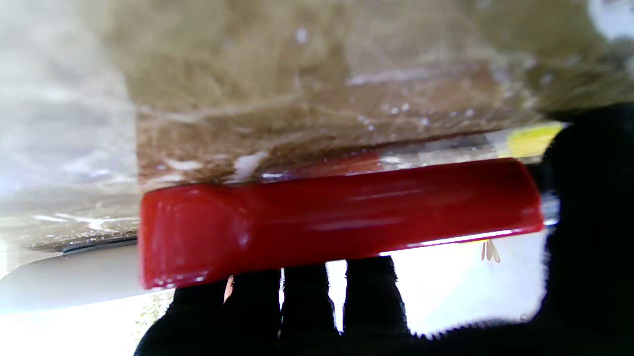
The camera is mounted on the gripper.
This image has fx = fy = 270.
* **farther one between the point at (234,164) and the point at (37,305):** point at (37,305)
* **est. distance the point at (482,270) to the point at (138,303) (m):** 0.869
* **Euclidean distance the point at (37,305) to the point at (418,146) (m):** 0.217
